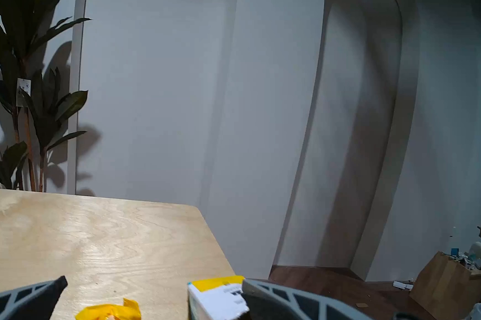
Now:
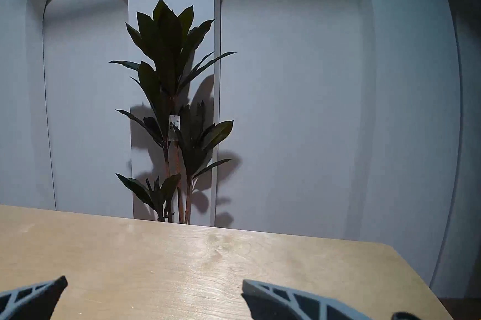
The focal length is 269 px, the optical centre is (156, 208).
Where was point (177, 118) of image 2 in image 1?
[27, 82]
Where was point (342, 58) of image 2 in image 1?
[202, 41]
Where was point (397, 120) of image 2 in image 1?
[245, 104]
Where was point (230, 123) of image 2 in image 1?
[84, 93]
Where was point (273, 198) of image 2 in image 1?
[133, 175]
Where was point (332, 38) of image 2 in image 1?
[194, 21]
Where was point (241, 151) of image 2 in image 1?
[100, 127]
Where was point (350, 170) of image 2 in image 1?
[202, 150]
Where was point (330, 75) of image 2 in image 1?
[189, 57]
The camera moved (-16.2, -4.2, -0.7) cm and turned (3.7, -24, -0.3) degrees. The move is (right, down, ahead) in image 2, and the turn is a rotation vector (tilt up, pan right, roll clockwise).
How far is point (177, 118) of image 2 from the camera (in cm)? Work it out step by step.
Same point in image 1: (27, 82)
Lens distortion: too large to triangulate
Estimated depth ~ 133.7 cm
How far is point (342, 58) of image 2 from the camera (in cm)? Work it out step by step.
Same point in image 1: (202, 41)
Lens distortion: too large to triangulate
Estimated depth ~ 127.0 cm
